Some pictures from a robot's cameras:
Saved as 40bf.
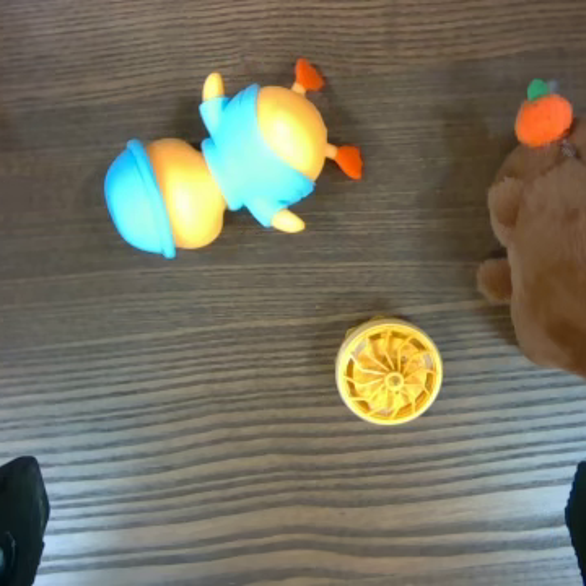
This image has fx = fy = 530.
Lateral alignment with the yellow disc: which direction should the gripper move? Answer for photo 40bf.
Right
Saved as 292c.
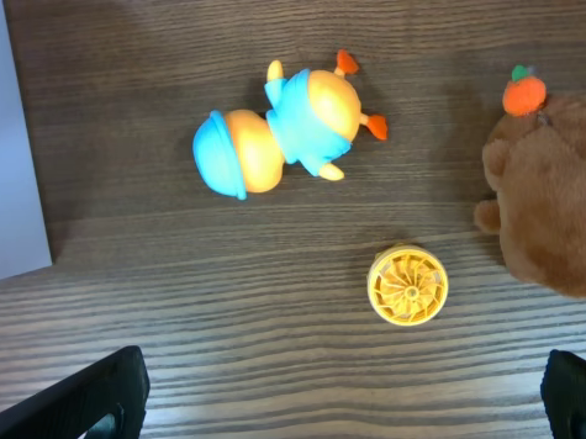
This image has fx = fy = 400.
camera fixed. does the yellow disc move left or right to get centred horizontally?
Left
